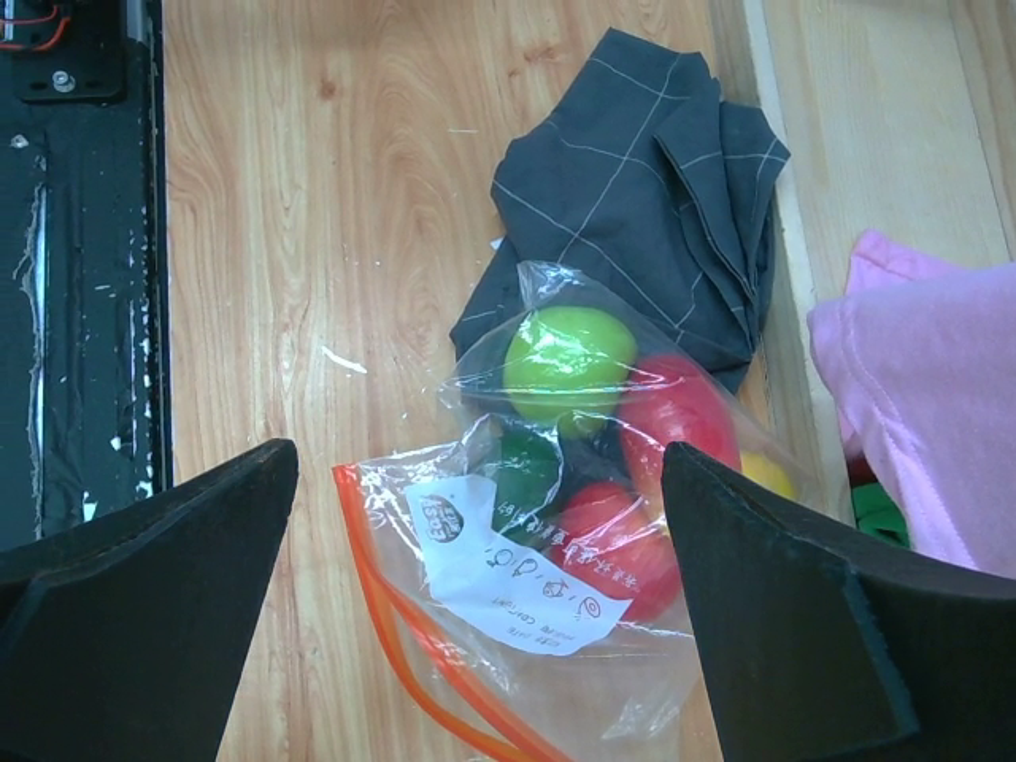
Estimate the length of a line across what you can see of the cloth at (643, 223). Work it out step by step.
Actual size ≈ 19.7 cm
Edge pixels: (494, 182), (771, 259)
Size in the image = sqrt((771 - 494)^2 + (259 - 182)^2) = 288 px
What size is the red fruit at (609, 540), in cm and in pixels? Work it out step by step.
Actual size ≈ 6.8 cm
Edge pixels: (567, 504), (676, 597)
Size in the image = sqrt((676 - 567)^2 + (597 - 504)^2) = 143 px
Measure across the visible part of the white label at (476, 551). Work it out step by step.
Actual size ≈ 11.5 cm
Edge pixels: (407, 490), (583, 645)
Size in the image = sqrt((583 - 407)^2 + (645 - 490)^2) = 235 px
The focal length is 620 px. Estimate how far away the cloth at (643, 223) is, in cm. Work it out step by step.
Distance = focal length * actual size / size in the image = 620 * 19.7 / 288 = 42.4 cm
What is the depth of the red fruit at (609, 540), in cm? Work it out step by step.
Distance = focal length * actual size / size in the image = 620 * 6.8 / 143 = 29.5 cm
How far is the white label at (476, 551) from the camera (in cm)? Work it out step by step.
Distance = focal length * actual size / size in the image = 620 * 11.5 / 235 = 30.3 cm
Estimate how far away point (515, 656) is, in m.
0.280
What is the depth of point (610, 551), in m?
0.298
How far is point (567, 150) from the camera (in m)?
0.442
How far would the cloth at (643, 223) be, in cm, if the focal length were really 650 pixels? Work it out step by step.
Distance = focal length * actual size / size in the image = 650 * 19.7 / 288 = 44.5 cm
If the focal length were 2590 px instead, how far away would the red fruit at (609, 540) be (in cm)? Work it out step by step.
Distance = focal length * actual size / size in the image = 2590 * 6.8 / 143 = 123.2 cm
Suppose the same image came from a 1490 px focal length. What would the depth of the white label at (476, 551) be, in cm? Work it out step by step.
Distance = focal length * actual size / size in the image = 1490 * 11.5 / 235 = 72.9 cm
